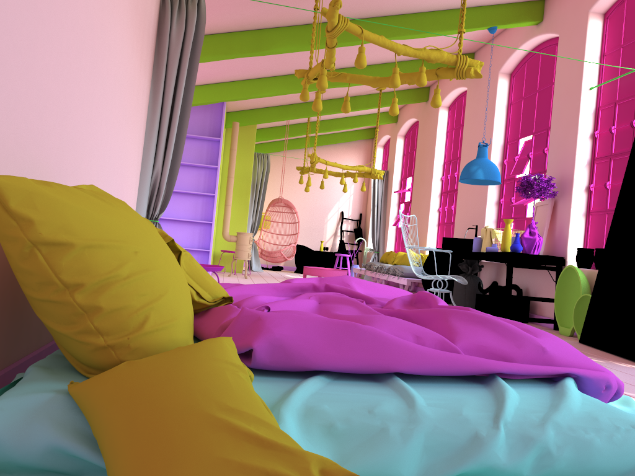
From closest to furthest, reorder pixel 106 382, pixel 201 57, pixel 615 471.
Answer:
pixel 106 382 → pixel 615 471 → pixel 201 57

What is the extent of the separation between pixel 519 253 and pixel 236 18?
4.04 meters

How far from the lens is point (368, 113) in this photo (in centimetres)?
1289

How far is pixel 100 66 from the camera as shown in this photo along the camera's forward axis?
2916 mm

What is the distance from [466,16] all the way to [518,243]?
9.79 ft

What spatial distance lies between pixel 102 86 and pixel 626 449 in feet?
9.54

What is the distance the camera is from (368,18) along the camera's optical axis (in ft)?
22.0

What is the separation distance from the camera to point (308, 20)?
6.46 metres

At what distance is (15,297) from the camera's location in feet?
6.64

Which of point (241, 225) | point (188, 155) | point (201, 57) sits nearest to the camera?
point (201, 57)

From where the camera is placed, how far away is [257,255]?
41.9ft

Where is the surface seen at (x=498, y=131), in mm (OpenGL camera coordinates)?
(2689, 1677, -8181)

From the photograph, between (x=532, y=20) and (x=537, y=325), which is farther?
(x=532, y=20)

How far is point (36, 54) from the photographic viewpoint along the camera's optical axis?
6.59 ft

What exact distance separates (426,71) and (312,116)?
5.81m

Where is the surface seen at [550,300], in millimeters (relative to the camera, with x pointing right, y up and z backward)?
(2579, -618, -6075)

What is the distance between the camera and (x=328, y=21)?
14.0 ft

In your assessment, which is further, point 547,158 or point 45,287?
point 547,158

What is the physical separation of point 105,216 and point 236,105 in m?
8.80

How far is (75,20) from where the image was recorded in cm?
243

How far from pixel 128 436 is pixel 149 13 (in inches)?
153

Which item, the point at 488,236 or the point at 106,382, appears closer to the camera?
the point at 106,382

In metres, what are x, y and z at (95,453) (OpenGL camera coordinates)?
(-0.54, -0.51, -1.34)
